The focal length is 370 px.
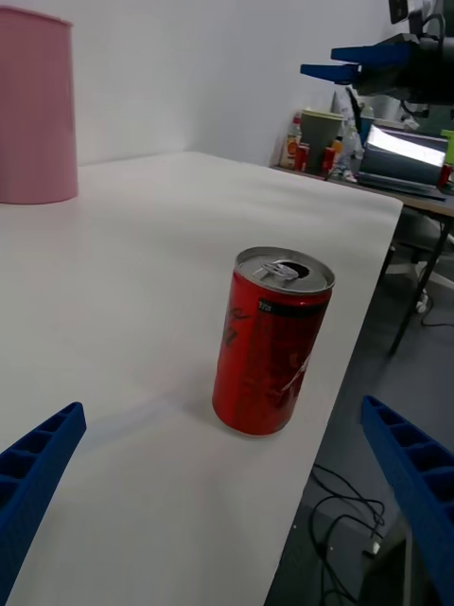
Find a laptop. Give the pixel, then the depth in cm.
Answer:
[407,157], 171.5 cm

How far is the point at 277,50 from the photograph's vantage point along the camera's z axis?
4.328ft

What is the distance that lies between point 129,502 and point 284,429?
10.2cm

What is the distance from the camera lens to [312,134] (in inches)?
65.67

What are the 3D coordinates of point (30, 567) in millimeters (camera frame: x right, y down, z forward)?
(-81, 109, 153)

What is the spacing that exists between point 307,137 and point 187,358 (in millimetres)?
1653

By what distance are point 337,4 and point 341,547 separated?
2.119 metres

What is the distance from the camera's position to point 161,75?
0.855 metres

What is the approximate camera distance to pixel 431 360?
1771mm

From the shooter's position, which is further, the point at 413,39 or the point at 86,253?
the point at 413,39

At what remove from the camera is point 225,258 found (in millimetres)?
448

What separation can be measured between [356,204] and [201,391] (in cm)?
64.9

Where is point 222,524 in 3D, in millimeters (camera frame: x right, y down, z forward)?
(-1, 106, 179)

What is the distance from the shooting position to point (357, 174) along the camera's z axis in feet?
5.675

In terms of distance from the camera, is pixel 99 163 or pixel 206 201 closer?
pixel 206 201

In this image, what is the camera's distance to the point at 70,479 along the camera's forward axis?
188mm

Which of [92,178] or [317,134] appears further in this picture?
[317,134]

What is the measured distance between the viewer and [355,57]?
483mm
